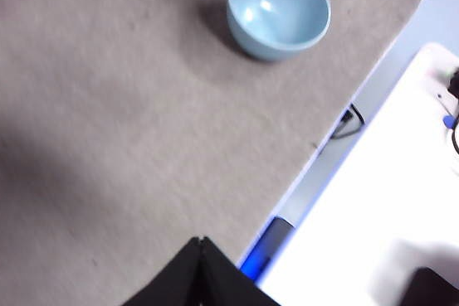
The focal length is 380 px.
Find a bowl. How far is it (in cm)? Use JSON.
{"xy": [278, 12], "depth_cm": 47.7}
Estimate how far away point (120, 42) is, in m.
0.430
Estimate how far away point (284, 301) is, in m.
0.379
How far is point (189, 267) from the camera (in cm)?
10.6
